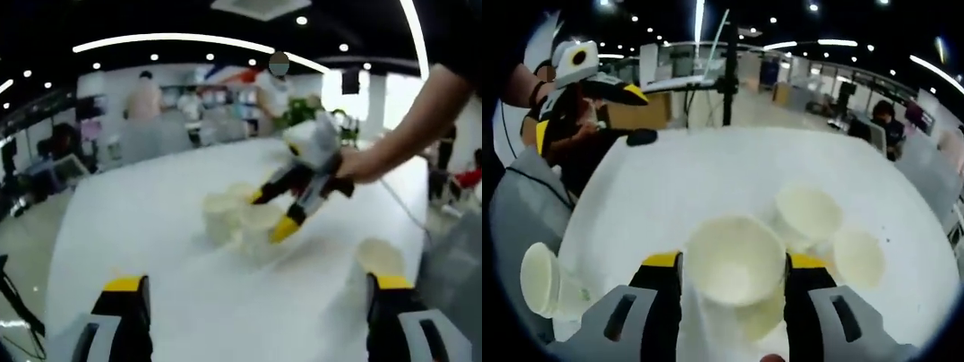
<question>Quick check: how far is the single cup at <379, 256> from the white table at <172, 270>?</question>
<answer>0.319 meters</answer>
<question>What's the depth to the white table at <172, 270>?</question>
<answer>0.290 meters</answer>
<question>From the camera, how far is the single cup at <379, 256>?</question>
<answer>0.175 meters</answer>
